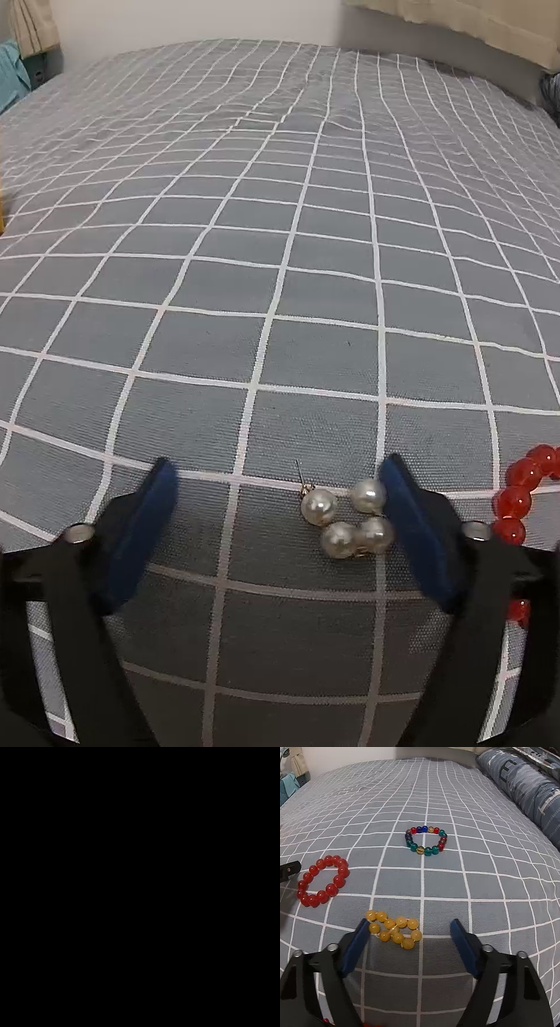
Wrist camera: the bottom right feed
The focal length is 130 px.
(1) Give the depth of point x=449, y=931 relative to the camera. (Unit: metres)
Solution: 0.115 m.
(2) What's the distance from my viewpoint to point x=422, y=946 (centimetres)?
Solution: 10.7 cm.
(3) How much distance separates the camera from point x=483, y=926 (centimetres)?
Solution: 11.8 cm.
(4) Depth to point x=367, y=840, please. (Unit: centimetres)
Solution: 17.5 cm.
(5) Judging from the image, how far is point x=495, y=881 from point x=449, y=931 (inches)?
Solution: 3.6 in.
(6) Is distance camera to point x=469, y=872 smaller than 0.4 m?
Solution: Yes.
